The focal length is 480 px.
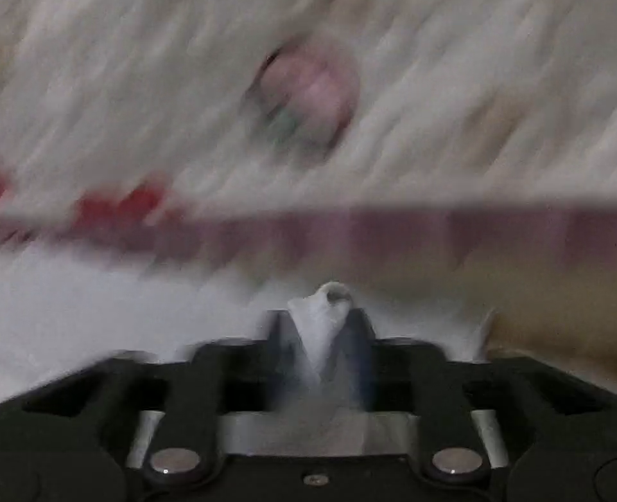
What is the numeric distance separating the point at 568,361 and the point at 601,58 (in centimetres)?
16.9

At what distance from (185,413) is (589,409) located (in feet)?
0.216

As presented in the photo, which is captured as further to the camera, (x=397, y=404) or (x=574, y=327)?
(x=574, y=327)

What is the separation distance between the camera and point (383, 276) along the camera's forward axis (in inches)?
12.31

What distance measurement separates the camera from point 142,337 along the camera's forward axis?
0.343m

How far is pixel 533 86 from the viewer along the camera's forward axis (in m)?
0.214

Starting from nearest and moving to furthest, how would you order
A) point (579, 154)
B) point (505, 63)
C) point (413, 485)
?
1. point (413, 485)
2. point (505, 63)
3. point (579, 154)

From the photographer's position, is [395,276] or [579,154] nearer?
[579,154]

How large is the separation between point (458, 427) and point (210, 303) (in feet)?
0.957

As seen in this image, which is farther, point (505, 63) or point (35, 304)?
point (35, 304)

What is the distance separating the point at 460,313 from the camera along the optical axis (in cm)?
28.3

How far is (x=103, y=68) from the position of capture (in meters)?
0.366

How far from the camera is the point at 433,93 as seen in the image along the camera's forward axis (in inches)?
9.89

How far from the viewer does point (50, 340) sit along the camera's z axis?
0.368 m

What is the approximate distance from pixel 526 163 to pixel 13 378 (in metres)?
0.443

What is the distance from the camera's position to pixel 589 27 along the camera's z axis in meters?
0.171

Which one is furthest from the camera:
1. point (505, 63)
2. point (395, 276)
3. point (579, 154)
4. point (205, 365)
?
point (395, 276)

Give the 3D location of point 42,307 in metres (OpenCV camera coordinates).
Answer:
(-0.246, 0.056, 0.393)

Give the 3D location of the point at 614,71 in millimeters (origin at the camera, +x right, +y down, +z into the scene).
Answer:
(150, -85, 186)

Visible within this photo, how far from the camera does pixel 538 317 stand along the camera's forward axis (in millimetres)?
264

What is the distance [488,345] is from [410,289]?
0.206 ft

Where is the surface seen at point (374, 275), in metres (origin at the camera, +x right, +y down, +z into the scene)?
(0.044, 0.016, 0.315)

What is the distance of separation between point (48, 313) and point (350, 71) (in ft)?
1.087
